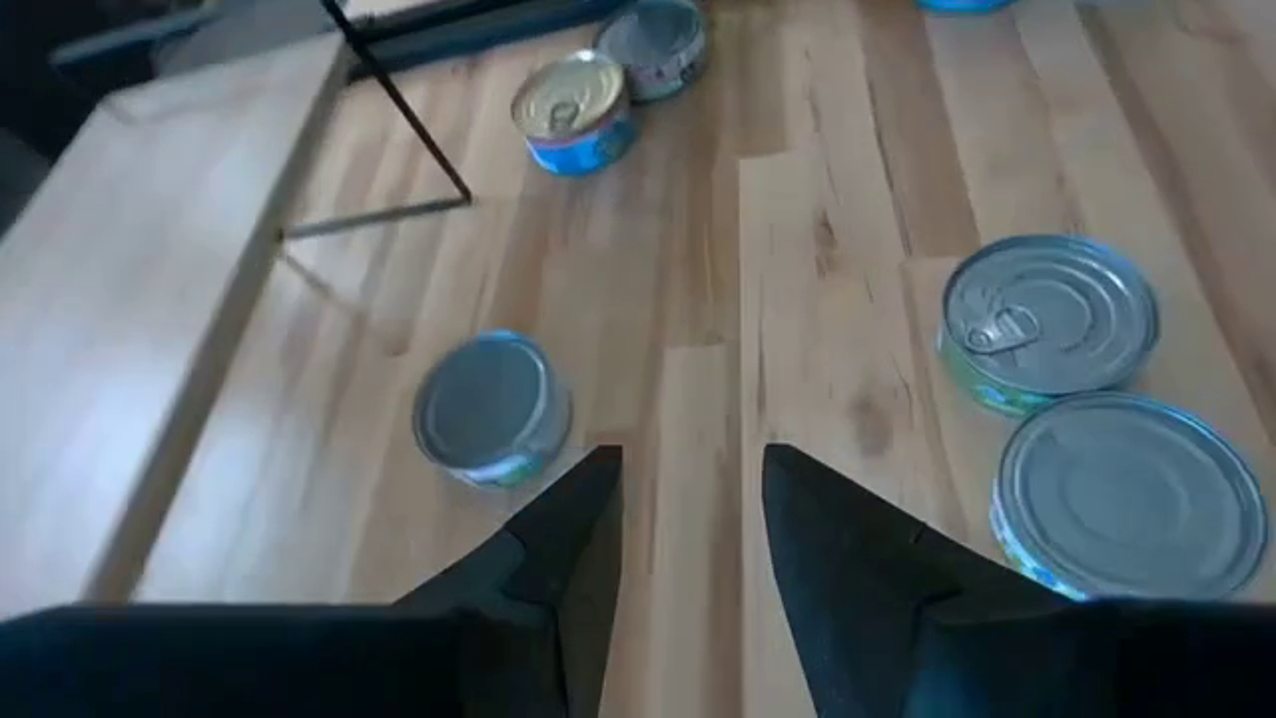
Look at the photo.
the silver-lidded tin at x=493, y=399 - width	7.8 cm
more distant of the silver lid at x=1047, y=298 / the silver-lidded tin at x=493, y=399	the silver-lidded tin
